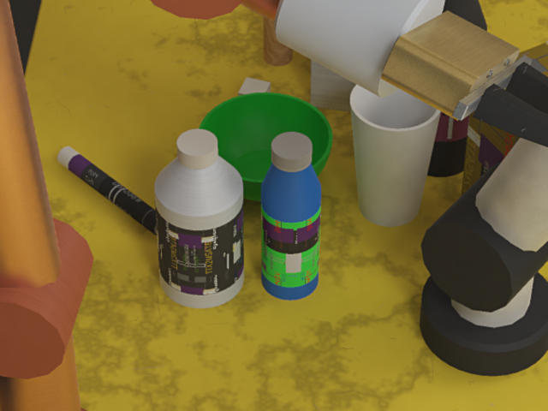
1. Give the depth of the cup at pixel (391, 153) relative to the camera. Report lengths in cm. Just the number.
139
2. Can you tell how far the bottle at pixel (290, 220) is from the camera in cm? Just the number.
134
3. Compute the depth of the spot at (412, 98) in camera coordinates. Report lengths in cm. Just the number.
143
